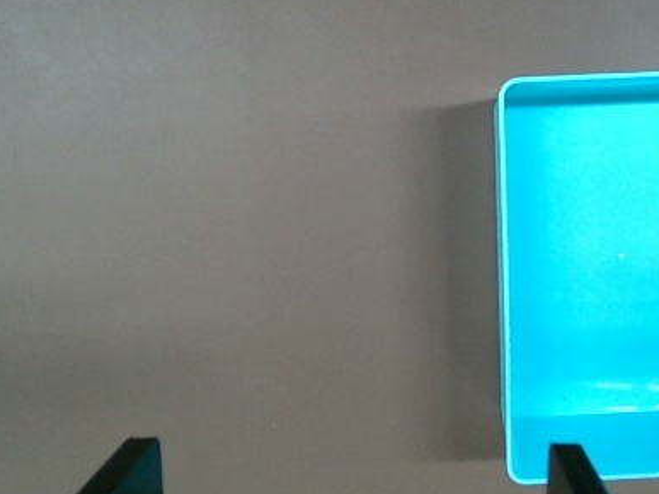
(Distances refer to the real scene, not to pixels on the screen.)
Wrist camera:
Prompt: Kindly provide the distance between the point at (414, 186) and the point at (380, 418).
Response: It comes to 22.2cm.

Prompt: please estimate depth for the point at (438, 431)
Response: Maybe 62.7cm.

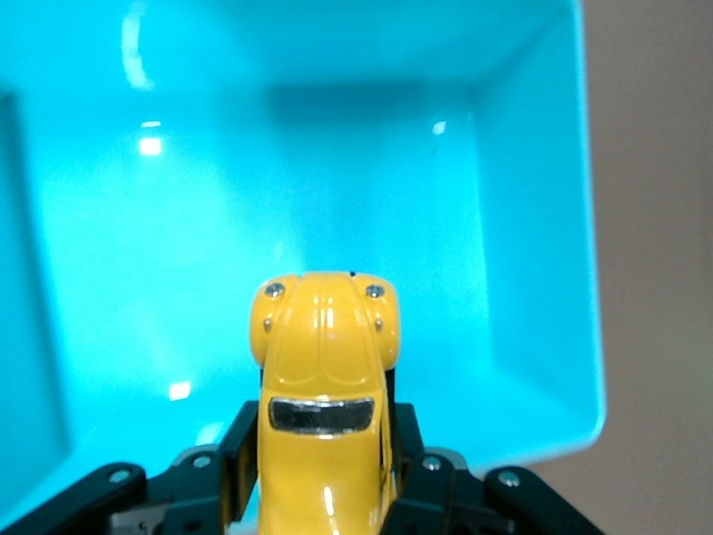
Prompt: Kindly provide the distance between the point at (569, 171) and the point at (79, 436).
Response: It comes to 33.7cm.

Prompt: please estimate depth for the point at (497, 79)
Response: Maybe 29.3cm.

